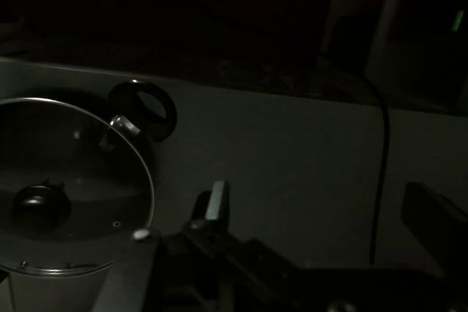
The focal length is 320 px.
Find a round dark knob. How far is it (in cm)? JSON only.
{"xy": [41, 210], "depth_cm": 35.0}
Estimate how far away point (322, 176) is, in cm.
57.4
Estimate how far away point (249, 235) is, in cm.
60.2
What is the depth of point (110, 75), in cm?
44.5
